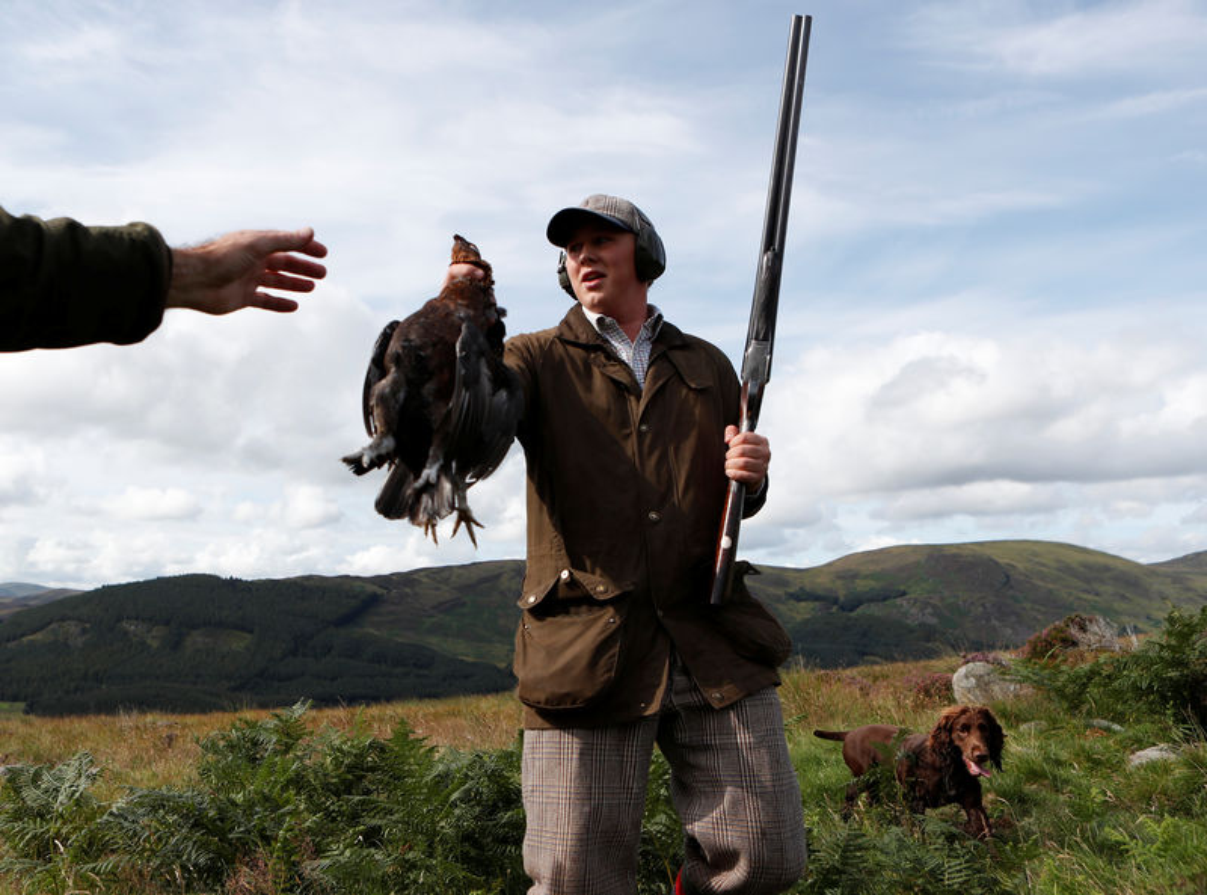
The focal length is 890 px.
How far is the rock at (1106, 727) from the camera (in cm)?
791.2
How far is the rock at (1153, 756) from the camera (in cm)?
664.8
